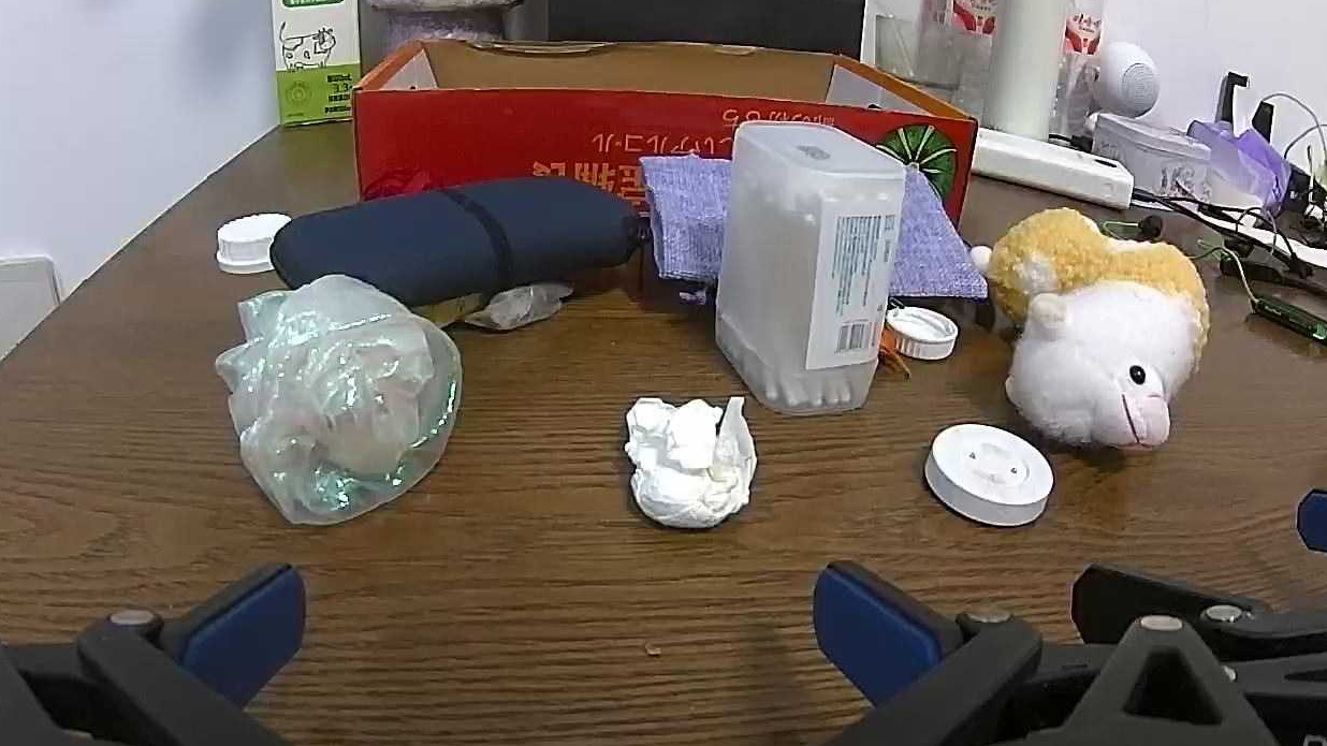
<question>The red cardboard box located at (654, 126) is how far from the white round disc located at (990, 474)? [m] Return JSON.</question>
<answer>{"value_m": 0.238}</answer>
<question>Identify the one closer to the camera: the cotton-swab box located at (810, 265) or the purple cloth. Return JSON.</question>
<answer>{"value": "cotton-swab box"}</answer>
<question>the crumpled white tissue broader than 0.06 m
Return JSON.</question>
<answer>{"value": false}</answer>
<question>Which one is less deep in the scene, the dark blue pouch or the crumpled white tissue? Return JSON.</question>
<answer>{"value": "crumpled white tissue"}</answer>
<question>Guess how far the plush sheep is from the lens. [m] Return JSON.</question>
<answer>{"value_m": 0.221}</answer>
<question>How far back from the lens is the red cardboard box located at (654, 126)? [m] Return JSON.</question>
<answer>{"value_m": 0.378}</answer>
